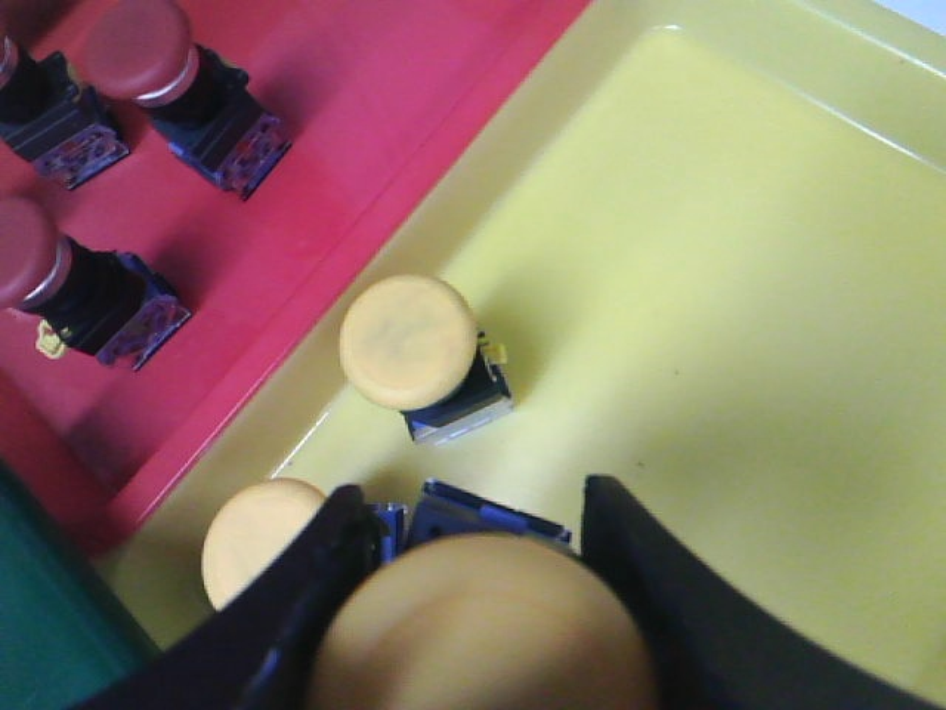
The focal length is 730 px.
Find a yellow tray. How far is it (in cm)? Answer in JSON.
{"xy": [691, 228], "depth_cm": 26.6}
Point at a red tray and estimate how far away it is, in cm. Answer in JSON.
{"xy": [382, 89], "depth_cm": 30.9}
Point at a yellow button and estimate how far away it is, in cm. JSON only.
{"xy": [408, 329], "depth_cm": 19.5}
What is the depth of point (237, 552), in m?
0.19
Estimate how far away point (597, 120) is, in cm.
28.5
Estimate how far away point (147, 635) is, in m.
0.21
